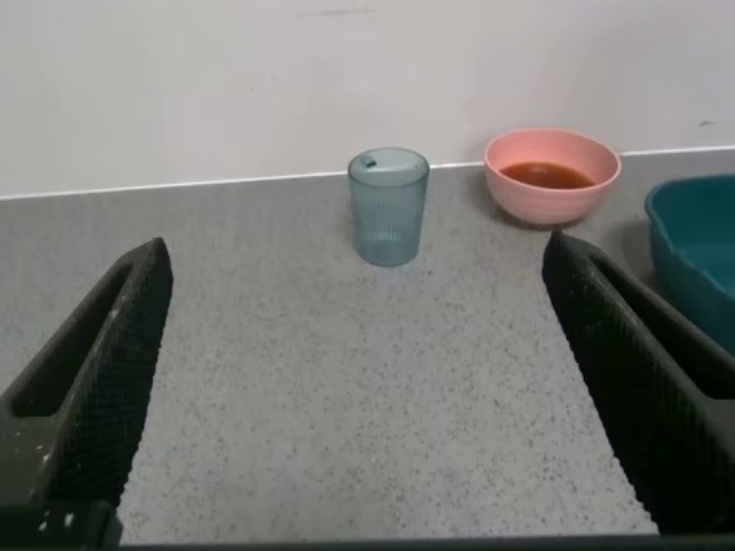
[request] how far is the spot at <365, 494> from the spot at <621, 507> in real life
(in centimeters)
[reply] 18.0 centimeters
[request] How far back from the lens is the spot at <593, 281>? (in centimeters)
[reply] 10.6 centimeters
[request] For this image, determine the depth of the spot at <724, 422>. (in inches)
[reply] 3.0 inches
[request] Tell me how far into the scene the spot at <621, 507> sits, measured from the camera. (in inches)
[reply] 14.5 inches
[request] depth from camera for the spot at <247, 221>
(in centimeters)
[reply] 65.1 centimeters
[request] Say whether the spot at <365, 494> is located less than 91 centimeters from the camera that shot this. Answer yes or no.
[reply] Yes
